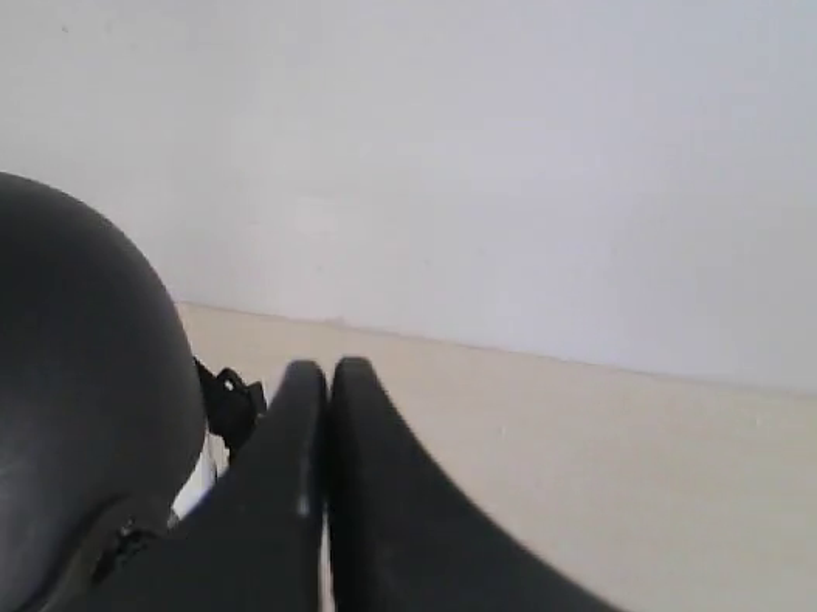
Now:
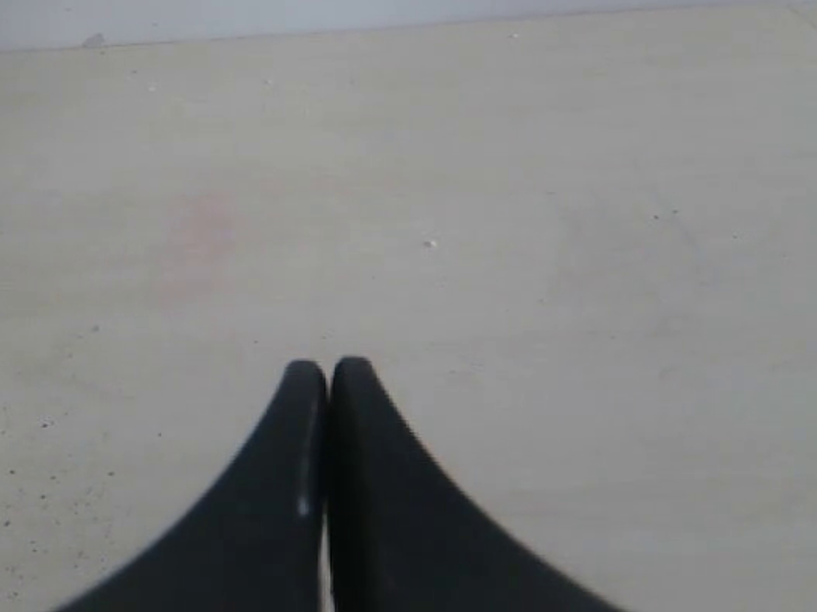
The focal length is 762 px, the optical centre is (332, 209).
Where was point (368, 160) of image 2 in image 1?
[607, 582]
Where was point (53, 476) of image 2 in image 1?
out of view
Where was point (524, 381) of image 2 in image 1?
out of view
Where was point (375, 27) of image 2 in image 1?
[609, 360]
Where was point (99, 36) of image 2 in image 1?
[344, 318]
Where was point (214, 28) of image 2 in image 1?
[450, 332]
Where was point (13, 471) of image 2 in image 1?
out of view
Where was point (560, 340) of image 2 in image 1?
out of view
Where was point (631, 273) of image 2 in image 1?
out of view
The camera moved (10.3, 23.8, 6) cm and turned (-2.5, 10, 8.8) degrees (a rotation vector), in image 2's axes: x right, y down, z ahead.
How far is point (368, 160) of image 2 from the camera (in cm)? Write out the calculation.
Match in image 1: (607, 582)
Lens distortion: small
With the camera's turn undone = (607, 582) rotated by (2.5, -10, -8.8) degrees = (508, 491)
Shift in y = 491 - 160 = 331 px
Pixels from centre = 491 - 209 = 282 px
Depth = (focal length * move down - pixels from centre * move ahead) / shift = (762 * 23.8 - 282 * 6) / 331 = (18135.6 - 1692) / 331 = 16443.6 / 331 = 49.7 cm
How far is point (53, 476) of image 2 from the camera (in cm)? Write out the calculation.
Match in image 1: out of view, so can't triangulate
Depth by eye: about 31.7 cm
